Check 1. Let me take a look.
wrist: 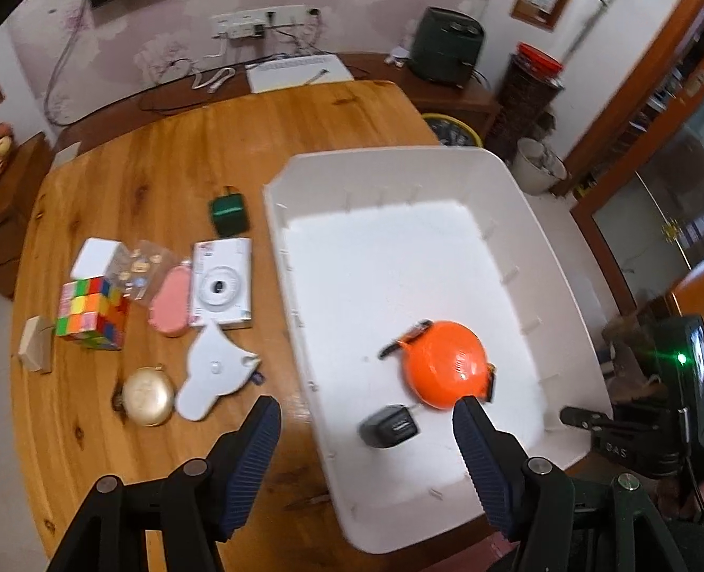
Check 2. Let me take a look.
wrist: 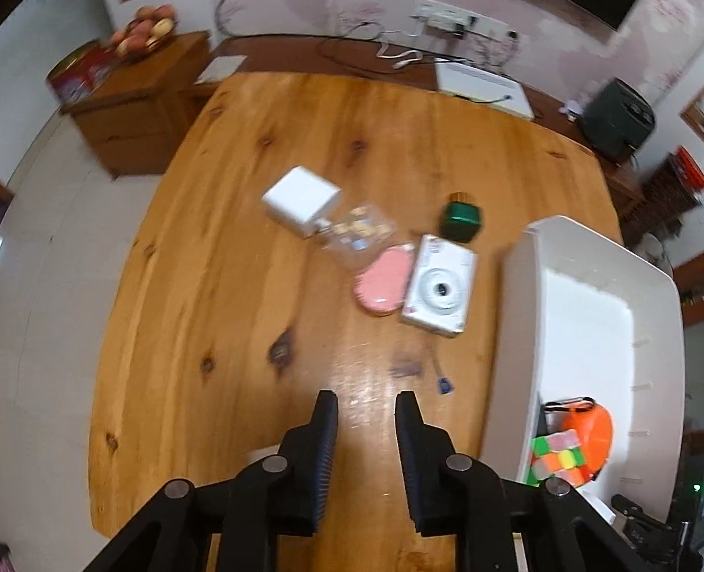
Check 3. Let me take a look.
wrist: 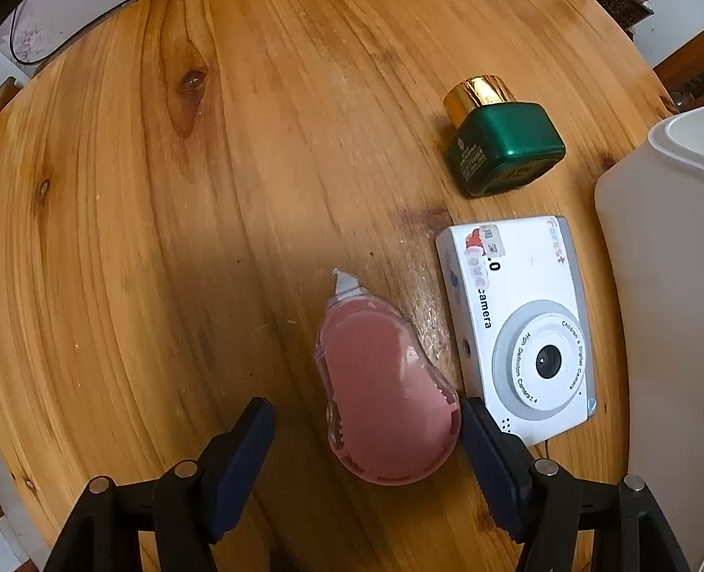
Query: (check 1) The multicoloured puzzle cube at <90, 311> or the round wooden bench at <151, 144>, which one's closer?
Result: The multicoloured puzzle cube is nearer.
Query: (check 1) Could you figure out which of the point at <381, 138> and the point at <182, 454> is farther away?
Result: the point at <381, 138>
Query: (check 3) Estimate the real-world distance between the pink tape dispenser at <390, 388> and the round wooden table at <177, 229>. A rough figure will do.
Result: ~11 cm
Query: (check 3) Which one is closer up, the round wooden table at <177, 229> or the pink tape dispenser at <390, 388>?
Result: The pink tape dispenser is nearer.
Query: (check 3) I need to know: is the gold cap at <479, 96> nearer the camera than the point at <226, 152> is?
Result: Yes
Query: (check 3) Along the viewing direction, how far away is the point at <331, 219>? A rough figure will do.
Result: It's roughly 13 cm from the lens.
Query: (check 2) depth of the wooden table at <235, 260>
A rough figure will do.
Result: About 31 cm from the camera.
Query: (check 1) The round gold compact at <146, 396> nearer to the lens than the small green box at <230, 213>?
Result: Yes
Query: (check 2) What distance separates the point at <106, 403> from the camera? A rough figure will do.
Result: About 24 cm from the camera.
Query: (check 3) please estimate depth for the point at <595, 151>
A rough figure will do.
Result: 14 cm or so.
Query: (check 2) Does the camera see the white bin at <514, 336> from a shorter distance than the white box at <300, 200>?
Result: Yes
